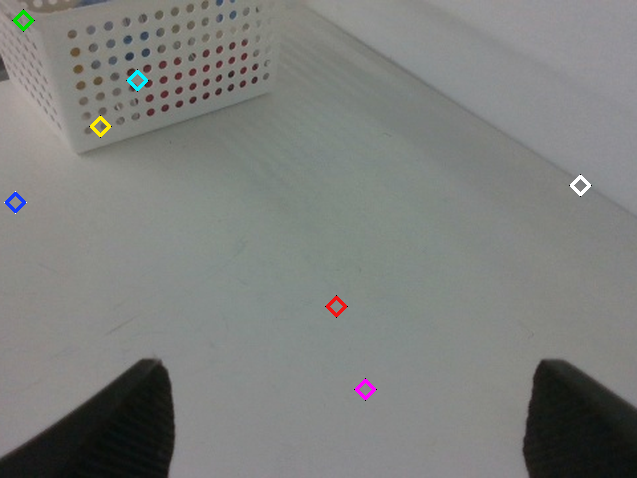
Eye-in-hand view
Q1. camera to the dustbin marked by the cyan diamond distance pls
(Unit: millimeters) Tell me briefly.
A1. 569 millimeters.

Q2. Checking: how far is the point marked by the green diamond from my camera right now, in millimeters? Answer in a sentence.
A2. It's about 487 millimeters away.

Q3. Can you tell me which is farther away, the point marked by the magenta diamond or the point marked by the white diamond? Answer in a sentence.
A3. It's the point marked by the white diamond.

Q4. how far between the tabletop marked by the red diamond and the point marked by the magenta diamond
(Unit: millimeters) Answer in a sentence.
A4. That's roughly 79 millimeters.

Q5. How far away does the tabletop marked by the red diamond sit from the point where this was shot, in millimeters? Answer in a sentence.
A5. The camera is 487 millimeters from the tabletop marked by the red diamond.

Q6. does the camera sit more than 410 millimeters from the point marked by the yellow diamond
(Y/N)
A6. Y

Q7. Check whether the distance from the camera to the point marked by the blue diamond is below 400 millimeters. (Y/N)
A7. N

